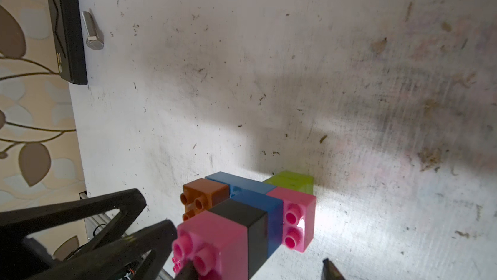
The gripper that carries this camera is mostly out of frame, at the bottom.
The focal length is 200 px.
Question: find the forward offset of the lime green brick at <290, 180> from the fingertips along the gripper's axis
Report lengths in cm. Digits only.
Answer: 8.5

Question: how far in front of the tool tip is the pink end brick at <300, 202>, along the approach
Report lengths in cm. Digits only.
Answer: 4.5

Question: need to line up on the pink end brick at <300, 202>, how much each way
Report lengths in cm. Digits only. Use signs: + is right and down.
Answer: (+2.5, -0.5)

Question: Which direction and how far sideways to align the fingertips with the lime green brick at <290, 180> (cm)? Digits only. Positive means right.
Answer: +2.4

